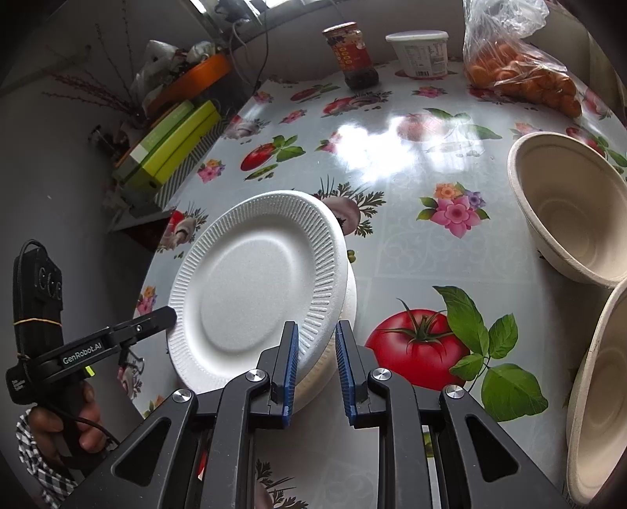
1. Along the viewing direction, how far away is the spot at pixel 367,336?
15 centimeters.
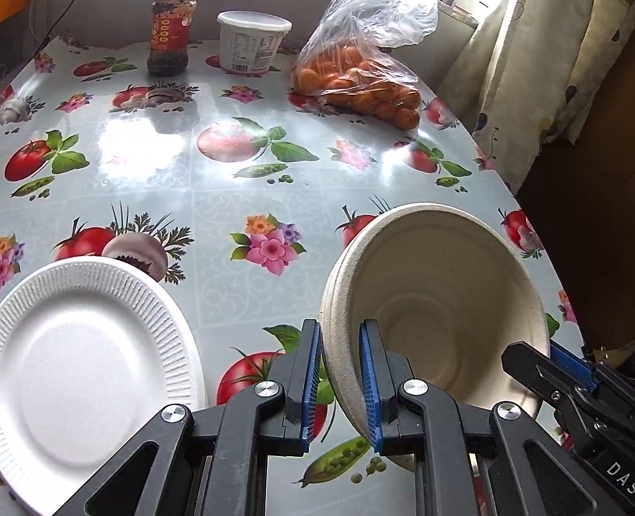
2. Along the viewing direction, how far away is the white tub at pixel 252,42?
36 centimeters.
